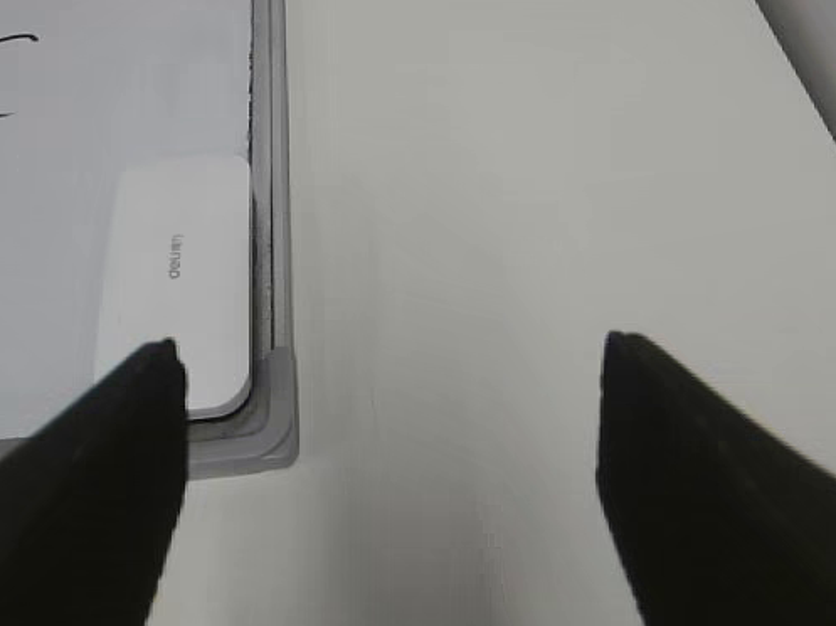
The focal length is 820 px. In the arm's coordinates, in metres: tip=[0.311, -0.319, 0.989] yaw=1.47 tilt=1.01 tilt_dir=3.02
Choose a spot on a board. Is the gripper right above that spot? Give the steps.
Board: pixel (177, 34)
Where the gripper would land: (363, 620)
Gap right in the image ≈ -0.109 m
Gap up in the image ≈ 0.311 m
Image right, in the arm's axes = (cos(yaw), sin(yaw)) = (cos(1.47), sin(1.47)) = (0.101, 0.995)
Image up, in the arm's axes = (-sin(yaw), cos(yaw)) = (-0.995, 0.101)
Move = gap right × image right + gap up × image up = -0.109 × (0.101, 0.995) + 0.311 × (-0.995, 0.101) = (-0.320, -0.077) m
Goal = tip + move = (0.311, -0.319) + (-0.320, -0.077) = (-0.009, -0.396) m
Distance to move = √((-0.320)² + (-0.077)²) = 0.329 m
Lined up (within 0.02 m)? 0.329 ≥ 0.02, so no
